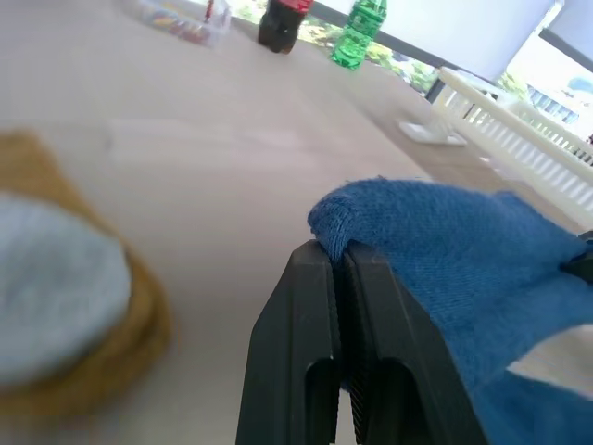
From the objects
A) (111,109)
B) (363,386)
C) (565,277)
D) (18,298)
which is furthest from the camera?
(111,109)

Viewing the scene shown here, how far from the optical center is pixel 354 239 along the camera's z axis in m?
0.089

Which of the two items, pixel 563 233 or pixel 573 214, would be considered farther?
pixel 573 214

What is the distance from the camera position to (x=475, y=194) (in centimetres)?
13.9

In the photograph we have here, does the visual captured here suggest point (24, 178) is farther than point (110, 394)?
Yes

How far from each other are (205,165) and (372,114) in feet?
1.094

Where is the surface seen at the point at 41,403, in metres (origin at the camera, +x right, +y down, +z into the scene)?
(-0.080, 0.056, 0.112)

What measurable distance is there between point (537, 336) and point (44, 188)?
0.730 ft

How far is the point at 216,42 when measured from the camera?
0.438m

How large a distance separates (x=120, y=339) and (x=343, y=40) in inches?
25.18

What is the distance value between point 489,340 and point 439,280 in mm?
28

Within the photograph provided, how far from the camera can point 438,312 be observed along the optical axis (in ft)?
0.376

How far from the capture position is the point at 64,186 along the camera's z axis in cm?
18.0

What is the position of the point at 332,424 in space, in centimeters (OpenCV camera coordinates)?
(0.6, 3.5, 6.3)

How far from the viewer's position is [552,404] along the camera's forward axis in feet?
0.663

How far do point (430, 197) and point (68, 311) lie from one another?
12.7 centimetres

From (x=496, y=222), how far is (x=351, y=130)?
1.036 feet

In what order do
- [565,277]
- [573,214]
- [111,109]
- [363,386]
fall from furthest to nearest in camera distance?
[573,214], [111,109], [565,277], [363,386]

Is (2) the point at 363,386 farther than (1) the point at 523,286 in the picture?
No

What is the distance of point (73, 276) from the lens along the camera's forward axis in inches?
5.25

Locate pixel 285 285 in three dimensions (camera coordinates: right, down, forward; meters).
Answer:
(-0.002, 0.012, 0.073)

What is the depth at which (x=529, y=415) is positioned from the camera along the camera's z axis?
194 millimetres

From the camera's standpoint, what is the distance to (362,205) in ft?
0.318
